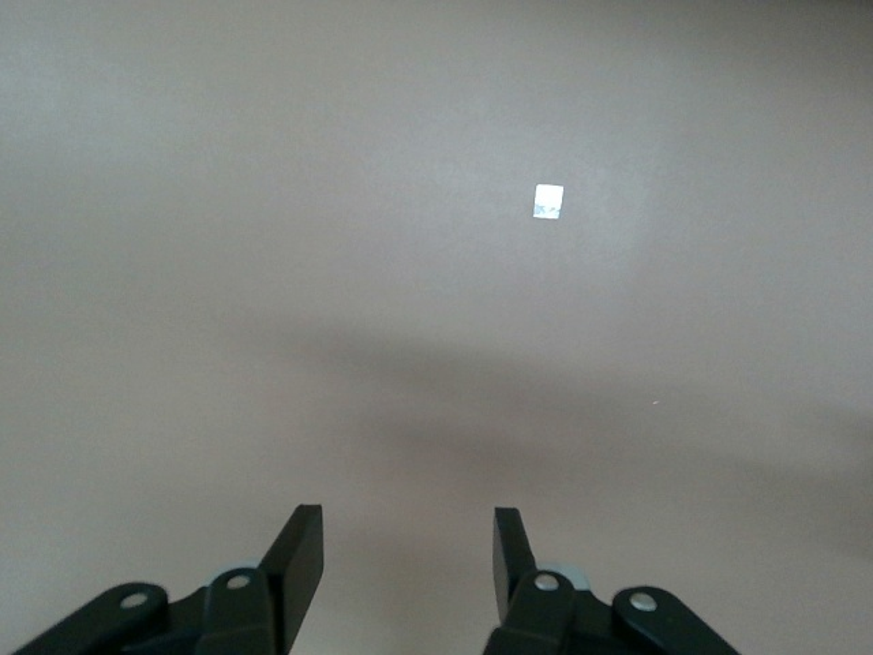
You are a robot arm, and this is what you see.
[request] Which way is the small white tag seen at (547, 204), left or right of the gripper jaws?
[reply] right
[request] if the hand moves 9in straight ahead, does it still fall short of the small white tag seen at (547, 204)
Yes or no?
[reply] yes
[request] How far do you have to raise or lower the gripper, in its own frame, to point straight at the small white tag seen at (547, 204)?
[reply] up by 6.1in
